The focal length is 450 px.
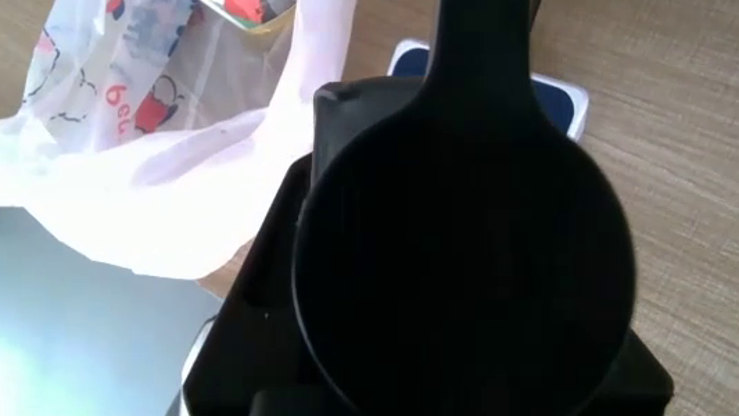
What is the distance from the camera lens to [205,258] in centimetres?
29.2

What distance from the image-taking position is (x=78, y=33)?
31.4cm

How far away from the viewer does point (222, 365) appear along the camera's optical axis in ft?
0.232

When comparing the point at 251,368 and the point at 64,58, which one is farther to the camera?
the point at 64,58

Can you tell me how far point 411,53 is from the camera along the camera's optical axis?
0.230 m

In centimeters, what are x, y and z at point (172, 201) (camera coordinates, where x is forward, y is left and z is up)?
(26.2, 11.7, 0.4)

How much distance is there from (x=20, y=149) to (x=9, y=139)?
10 mm

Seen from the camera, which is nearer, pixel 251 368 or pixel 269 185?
pixel 251 368

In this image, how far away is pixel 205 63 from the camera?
353mm

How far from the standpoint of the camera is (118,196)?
0.264m

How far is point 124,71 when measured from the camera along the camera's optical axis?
0.335 m

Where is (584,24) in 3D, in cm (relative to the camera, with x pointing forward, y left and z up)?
(25.3, -12.1, 10.4)

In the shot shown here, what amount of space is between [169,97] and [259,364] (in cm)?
34.6

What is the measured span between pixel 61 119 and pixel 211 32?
13.2 cm

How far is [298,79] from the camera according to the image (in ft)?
0.767

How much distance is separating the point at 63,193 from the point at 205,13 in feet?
0.609
